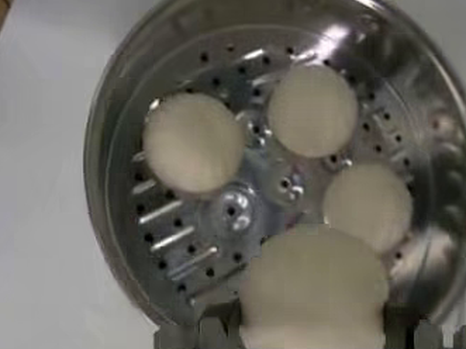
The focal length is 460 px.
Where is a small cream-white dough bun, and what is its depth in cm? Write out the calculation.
Position in the image: (192, 131)
Endpoints: (144, 144), (244, 144)
Span in the image = 244 - 144 = 100 px
Physical span ~ 7.2 cm
Depth = focal length * physical span / span in the image = 460 * 7.2 / 100 = 33.1 cm
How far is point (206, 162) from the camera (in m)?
0.329
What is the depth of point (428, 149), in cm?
40.6
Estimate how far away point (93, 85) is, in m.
0.503
